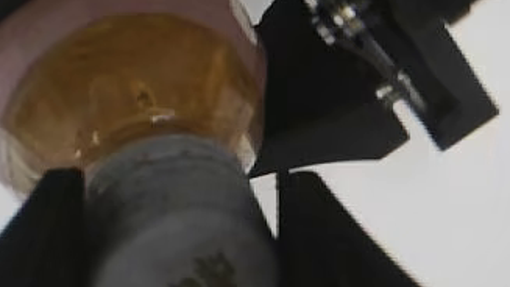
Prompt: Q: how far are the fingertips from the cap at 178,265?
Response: From the fingertips, the distance to the cap at 178,265 comes to 15 mm.

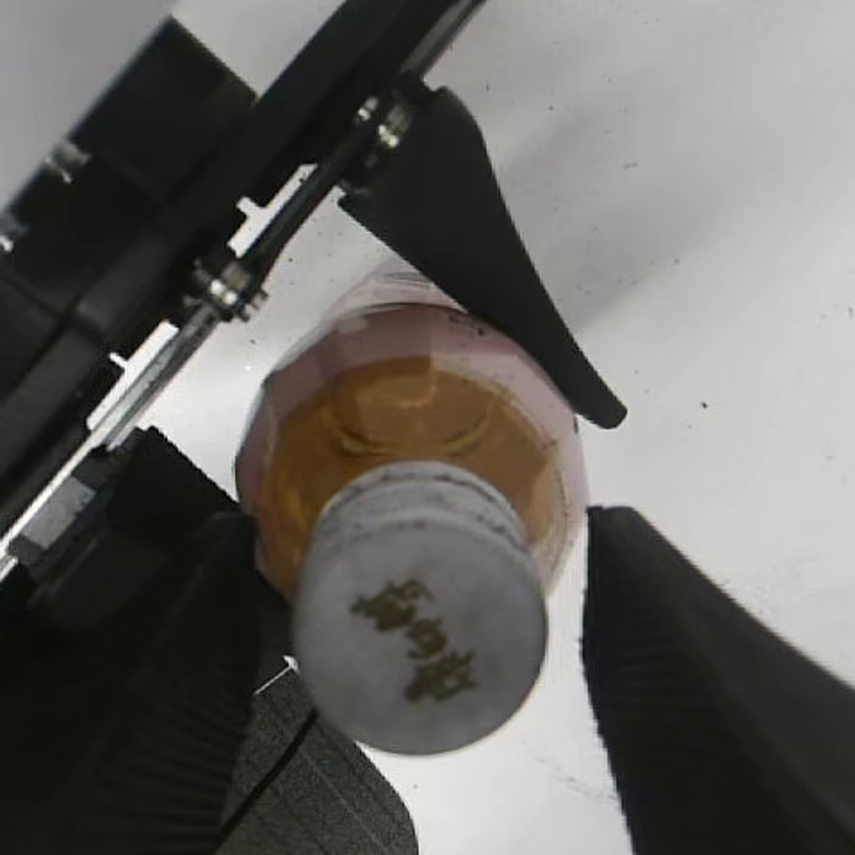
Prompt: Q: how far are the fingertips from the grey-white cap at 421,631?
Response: From the fingertips, the distance to the grey-white cap at 421,631 comes to 22 mm.

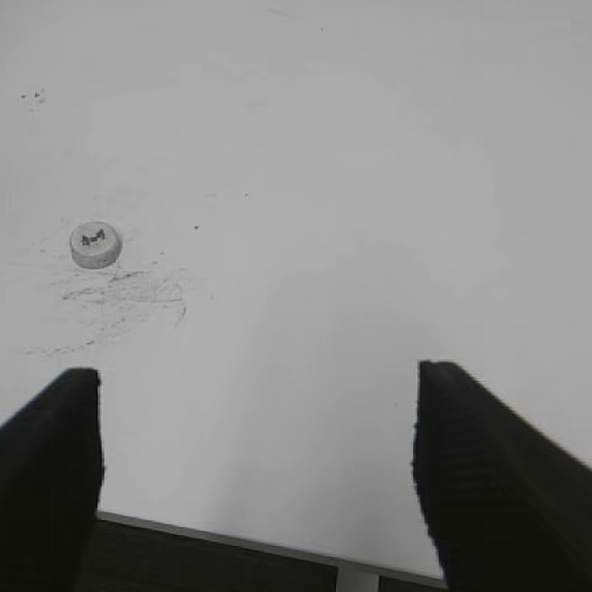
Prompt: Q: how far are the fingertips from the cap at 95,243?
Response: From the fingertips, the distance to the cap at 95,243 comes to 319 mm.

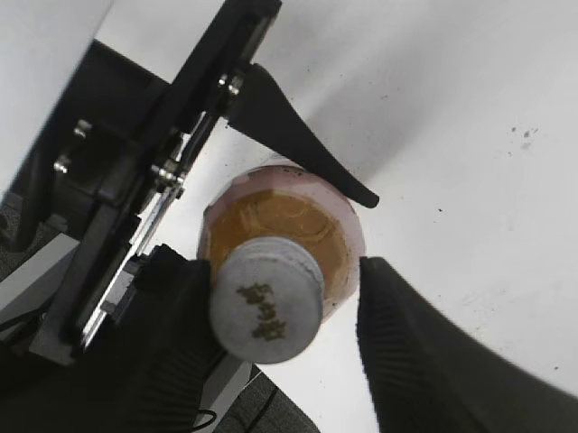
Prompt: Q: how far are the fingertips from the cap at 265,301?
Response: From the fingertips, the distance to the cap at 265,301 comes to 14 mm.

